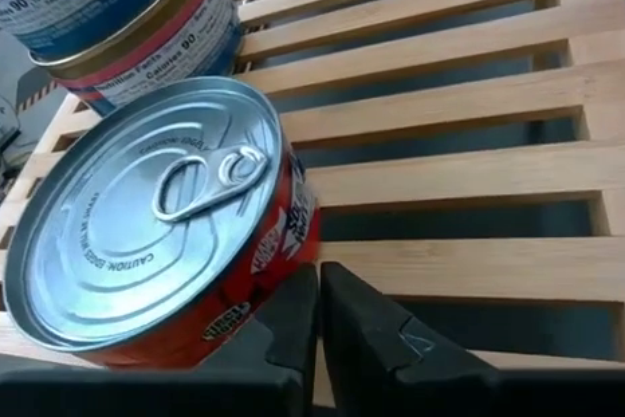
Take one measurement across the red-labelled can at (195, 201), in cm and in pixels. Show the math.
Physical size ≈ 7.8 cm
Endpoints: (42, 345), (279, 123)
Apparent size = √((279 - 42)² + (345 - 123)²) = 325 px
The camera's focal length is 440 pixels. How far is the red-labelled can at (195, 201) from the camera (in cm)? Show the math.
Distance = focal length × physical size / apparent size = 440 × 7.8 / 325 = 10.6 cm
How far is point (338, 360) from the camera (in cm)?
8.4
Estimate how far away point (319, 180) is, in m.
0.134
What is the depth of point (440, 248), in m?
0.106
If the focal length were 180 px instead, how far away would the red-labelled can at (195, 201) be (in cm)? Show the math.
Distance = focal length × physical size / apparent size = 180 × 7.8 / 325 = 4.3 cm
